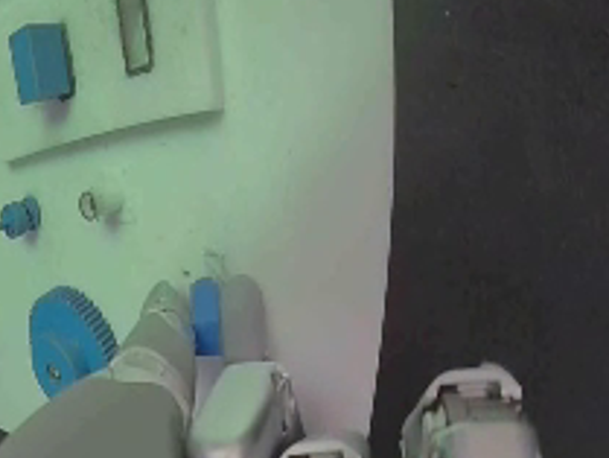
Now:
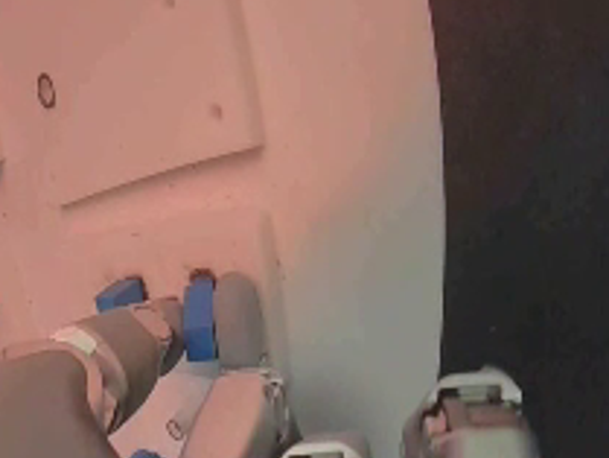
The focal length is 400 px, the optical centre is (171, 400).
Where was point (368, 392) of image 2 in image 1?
[317, 107]
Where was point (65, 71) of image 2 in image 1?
out of view
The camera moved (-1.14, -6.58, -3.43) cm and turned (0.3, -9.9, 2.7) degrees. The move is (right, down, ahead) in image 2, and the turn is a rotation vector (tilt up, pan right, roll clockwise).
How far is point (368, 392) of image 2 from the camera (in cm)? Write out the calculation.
Same point in image 1: (317, 107)
Lens distortion: too large to triangulate
Depth ≈ 12.3 cm
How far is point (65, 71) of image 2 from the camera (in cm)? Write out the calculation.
Same point in image 1: out of view, so can't triangulate
Depth ≈ 13.0 cm
